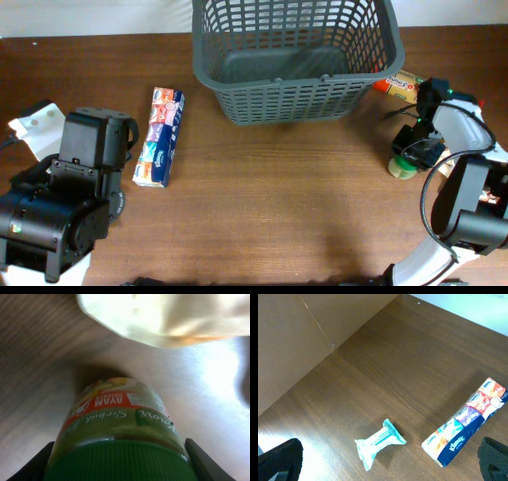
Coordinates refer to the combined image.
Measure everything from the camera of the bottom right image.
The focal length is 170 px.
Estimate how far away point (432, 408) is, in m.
0.507
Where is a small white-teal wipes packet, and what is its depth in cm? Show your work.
Position in the image: (378, 443)
Edge pixels: (359, 457), (396, 429)
Size in the image = sqrt((396 - 359)^2 + (457 - 429)^2) = 46 px
Actual size ≈ 11.6 cm
Distance from the camera = focal length * actual size / size in the image = 170 * 11.6 / 46 = 42.9 cm
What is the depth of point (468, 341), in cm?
60.3
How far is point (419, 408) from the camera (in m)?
0.511
